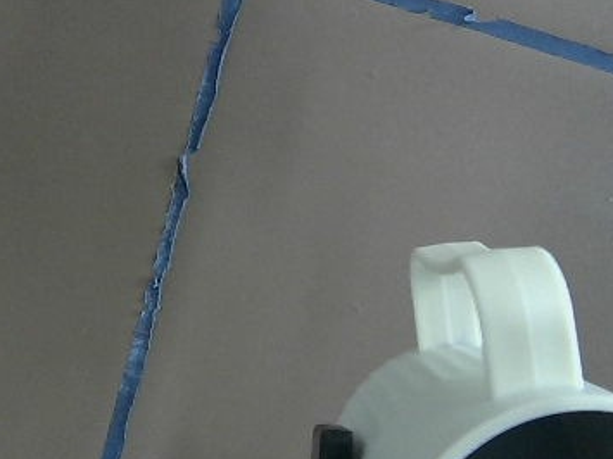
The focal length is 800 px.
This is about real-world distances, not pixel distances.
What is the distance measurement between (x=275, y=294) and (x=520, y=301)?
25.2cm

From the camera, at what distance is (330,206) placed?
421 millimetres

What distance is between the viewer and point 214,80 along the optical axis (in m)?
0.40

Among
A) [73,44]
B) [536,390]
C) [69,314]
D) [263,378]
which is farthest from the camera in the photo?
[263,378]

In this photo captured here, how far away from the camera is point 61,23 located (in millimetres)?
376

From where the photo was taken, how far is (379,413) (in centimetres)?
20.8

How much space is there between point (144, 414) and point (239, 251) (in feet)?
0.33

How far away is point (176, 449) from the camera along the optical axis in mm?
430

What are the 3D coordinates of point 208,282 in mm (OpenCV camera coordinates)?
(-51, 27, 416)

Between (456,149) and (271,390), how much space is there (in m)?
0.16

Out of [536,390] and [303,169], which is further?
[303,169]

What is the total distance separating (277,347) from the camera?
0.43m

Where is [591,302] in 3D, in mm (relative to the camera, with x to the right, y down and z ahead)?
(162, 42, 465)

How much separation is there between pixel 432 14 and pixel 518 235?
13.0 centimetres

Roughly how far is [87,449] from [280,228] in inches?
6.00

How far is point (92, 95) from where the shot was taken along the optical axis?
0.39m

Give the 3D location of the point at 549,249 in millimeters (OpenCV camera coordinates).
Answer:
(136, 11, 453)

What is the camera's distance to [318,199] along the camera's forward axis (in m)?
0.42

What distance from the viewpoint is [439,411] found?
189 mm

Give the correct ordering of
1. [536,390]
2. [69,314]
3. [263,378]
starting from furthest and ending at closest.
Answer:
[263,378] → [69,314] → [536,390]

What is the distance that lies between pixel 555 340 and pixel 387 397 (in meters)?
0.05

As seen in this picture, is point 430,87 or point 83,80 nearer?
point 83,80

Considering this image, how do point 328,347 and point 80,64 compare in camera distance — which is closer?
point 80,64
